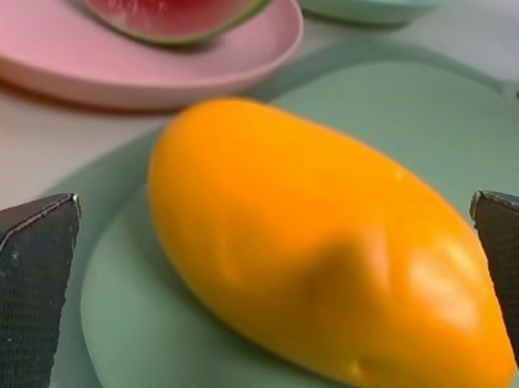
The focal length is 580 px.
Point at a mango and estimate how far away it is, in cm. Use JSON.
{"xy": [321, 251], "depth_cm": 13.2}
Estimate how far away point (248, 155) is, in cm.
14.7
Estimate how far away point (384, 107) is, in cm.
28.4
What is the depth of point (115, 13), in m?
0.281
